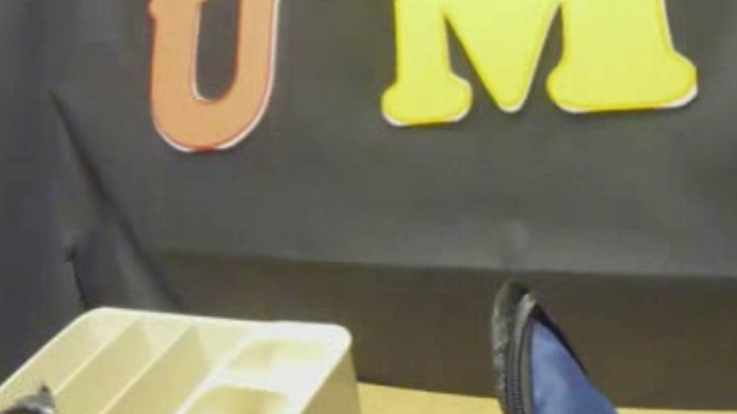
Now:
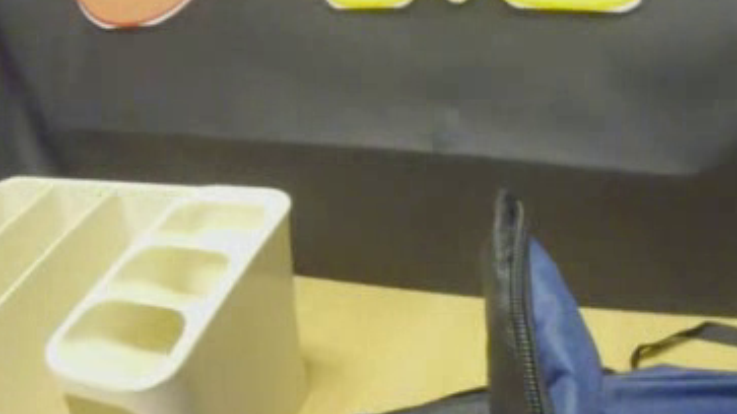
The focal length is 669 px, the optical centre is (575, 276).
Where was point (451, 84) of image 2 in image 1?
[518, 197]
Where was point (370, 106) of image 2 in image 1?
[443, 220]
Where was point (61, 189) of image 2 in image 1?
[145, 321]
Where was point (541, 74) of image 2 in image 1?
[607, 177]
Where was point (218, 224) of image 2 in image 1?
[285, 359]
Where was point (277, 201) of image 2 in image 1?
[338, 337]
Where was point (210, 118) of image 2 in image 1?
[293, 236]
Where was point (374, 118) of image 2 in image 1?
[449, 233]
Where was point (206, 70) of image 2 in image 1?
[283, 189]
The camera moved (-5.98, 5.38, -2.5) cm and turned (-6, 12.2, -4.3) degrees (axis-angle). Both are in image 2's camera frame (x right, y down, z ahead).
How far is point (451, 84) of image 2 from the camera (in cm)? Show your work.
Match in image 1: (518, 197)
Lens distortion: too large to triangulate
Depth by eye ≈ 67.7 cm
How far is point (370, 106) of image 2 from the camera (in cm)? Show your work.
Match in image 1: (443, 220)
Lens distortion: too large to triangulate
Depth by eye ≈ 70.0 cm
